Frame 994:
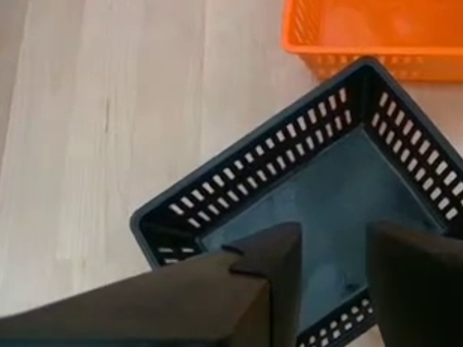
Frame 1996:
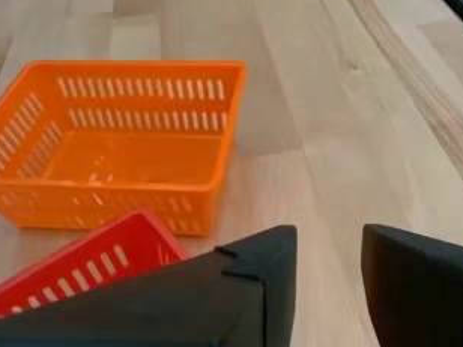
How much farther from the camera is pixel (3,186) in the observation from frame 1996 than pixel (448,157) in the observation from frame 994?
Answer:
2.5 in
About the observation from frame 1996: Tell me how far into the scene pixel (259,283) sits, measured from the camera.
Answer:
2.4 in
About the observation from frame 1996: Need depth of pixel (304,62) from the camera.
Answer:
16.8 in
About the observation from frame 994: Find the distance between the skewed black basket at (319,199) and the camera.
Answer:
11.4 in
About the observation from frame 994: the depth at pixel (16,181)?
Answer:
13.5 in
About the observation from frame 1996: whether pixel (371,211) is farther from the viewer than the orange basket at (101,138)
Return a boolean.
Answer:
false
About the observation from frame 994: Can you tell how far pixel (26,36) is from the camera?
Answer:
15.0 in
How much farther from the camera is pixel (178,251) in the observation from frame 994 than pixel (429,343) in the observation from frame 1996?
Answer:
7.8 in
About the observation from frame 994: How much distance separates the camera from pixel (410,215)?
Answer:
10.9 in
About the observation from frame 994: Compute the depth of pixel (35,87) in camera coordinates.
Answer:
14.3 in
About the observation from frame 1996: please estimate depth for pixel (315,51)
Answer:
17.2 in
